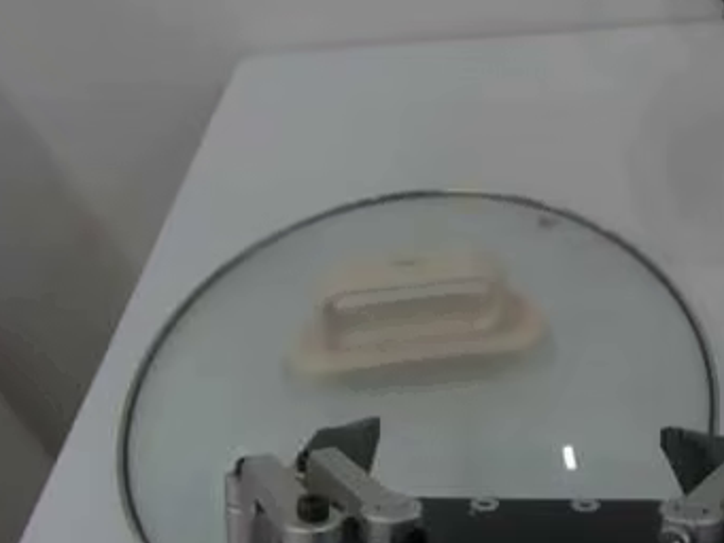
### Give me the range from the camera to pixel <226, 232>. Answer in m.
0.454

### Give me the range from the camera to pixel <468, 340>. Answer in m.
0.311

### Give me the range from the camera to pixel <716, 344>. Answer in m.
0.326

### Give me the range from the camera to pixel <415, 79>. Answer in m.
0.574

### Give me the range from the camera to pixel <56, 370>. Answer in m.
0.922

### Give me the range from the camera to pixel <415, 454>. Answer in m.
0.306

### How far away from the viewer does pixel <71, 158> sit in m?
0.723

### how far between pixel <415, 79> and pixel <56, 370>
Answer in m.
0.604

